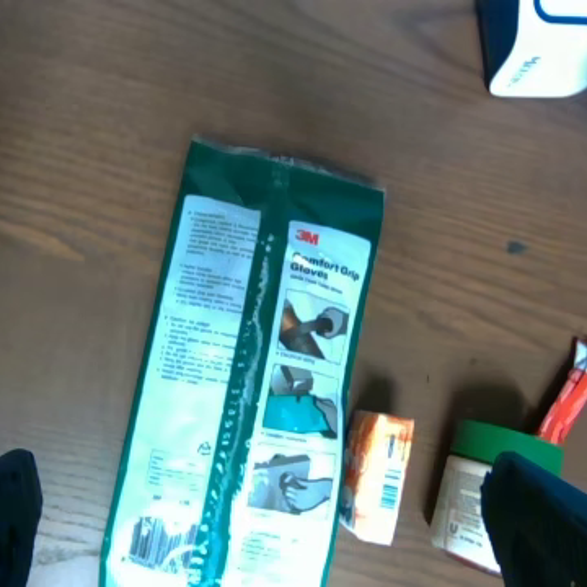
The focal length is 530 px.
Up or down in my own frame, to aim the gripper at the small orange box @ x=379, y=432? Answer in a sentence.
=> Move down.
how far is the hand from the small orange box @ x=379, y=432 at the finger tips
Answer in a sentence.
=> I'd put it at 24.4cm.
